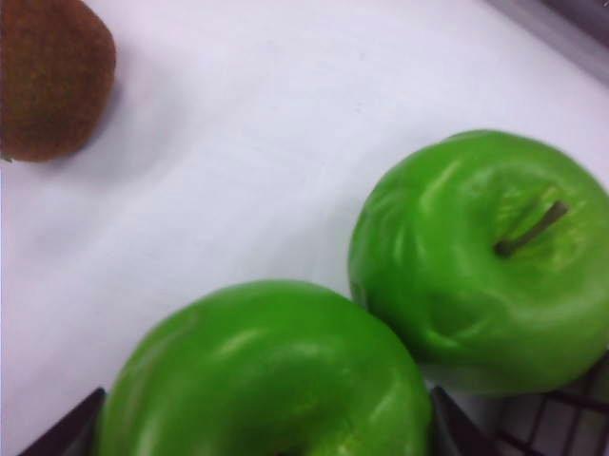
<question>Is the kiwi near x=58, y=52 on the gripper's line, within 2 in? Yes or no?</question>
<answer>no</answer>
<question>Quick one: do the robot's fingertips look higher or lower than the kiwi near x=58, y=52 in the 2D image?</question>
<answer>lower</answer>
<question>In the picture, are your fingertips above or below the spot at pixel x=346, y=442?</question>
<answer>above</answer>
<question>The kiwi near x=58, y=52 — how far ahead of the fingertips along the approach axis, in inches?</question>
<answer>approximately 3.9 in</answer>
